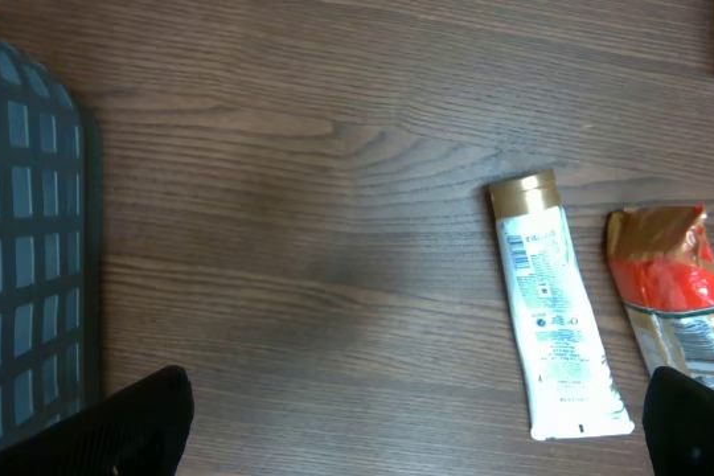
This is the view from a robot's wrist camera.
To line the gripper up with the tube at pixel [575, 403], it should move 5 inches right and 7 inches down.
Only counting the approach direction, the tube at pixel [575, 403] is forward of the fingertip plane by 6 inches.
